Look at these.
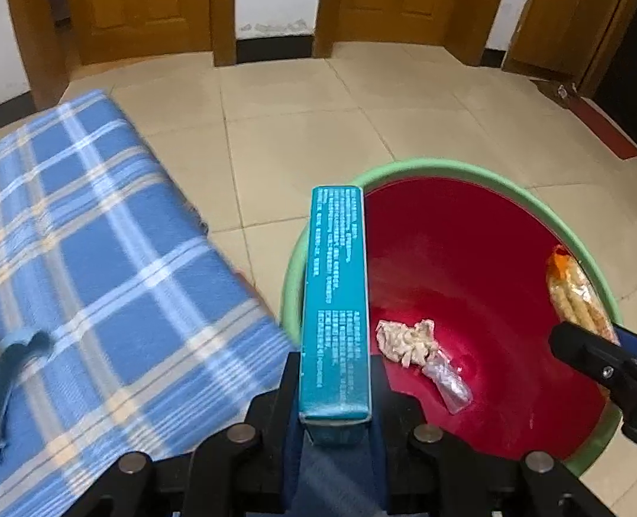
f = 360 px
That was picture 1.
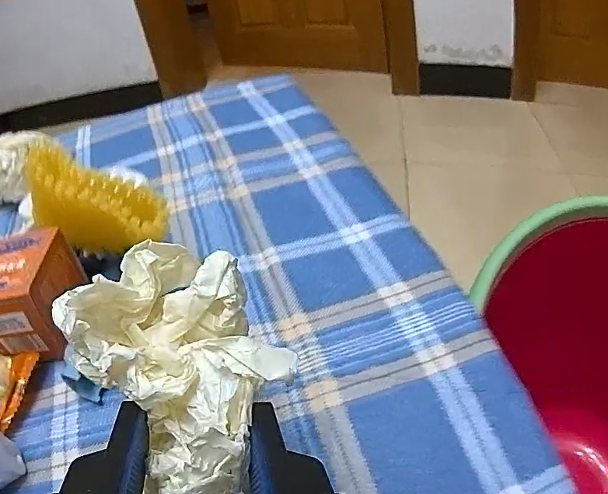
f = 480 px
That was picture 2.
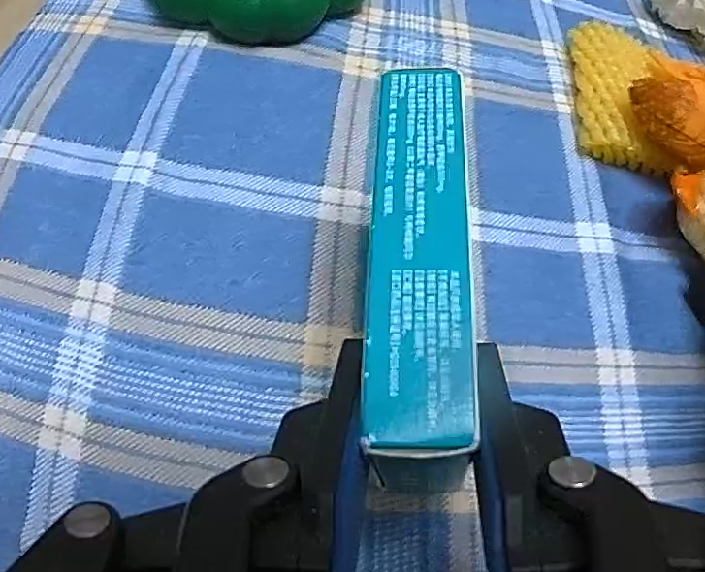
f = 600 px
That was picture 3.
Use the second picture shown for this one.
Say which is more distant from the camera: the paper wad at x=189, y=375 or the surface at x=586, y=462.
The surface at x=586, y=462.
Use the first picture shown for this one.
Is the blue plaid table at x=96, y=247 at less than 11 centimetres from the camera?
No.
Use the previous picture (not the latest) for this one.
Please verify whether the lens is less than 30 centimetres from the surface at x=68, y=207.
Yes.
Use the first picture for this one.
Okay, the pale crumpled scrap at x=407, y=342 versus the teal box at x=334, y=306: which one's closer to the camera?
The teal box.
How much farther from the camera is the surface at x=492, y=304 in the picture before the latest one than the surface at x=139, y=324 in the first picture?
11.7 centimetres.
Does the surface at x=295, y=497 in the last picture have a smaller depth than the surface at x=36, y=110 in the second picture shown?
Yes.
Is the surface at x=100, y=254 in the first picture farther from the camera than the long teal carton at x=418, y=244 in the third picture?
Yes.
